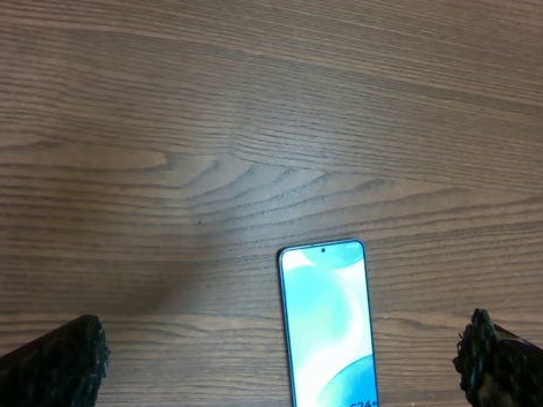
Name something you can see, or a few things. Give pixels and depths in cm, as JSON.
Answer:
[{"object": "phone", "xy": [326, 319], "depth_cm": 30.8}]

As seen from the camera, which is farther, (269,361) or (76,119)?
(269,361)

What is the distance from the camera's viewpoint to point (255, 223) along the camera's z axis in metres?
0.30

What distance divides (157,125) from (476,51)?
1.013ft

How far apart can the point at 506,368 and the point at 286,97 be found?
0.879 feet

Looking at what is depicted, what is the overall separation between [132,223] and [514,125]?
372 mm

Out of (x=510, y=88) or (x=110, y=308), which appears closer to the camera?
(x=110, y=308)

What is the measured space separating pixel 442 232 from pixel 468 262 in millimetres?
43

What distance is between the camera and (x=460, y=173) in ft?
1.15

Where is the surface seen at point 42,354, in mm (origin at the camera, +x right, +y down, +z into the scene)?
(-45, 29, 75)

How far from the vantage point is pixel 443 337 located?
34.4 centimetres

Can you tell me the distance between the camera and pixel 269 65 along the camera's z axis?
309 mm

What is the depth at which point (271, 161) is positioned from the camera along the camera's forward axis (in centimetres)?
30.9

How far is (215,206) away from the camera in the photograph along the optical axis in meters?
0.30

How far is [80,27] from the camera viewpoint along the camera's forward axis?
0.28 m

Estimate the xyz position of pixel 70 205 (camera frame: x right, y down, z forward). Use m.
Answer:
(-0.144, 0.002, 0.275)

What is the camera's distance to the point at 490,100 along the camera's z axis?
0.36m

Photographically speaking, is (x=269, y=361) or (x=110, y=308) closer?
(x=110, y=308)
